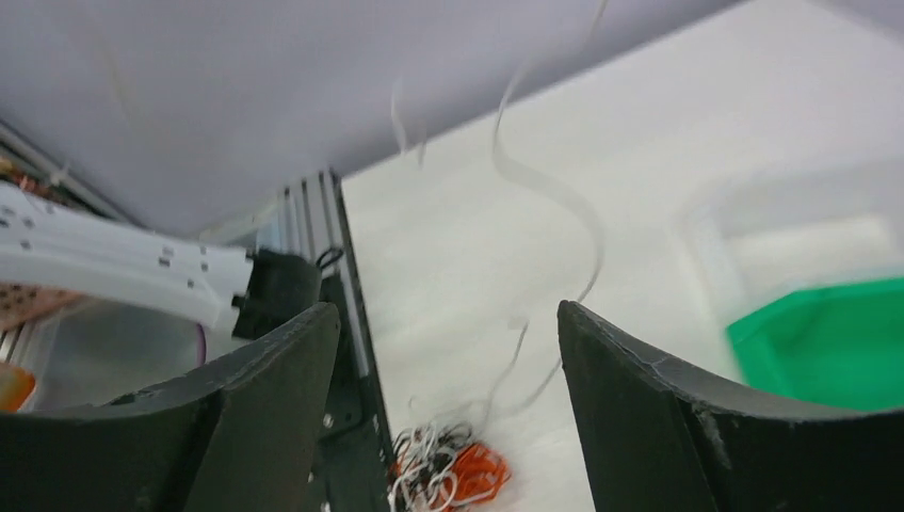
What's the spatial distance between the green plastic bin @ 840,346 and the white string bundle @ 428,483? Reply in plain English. The distance is about 35.4 centimeters.
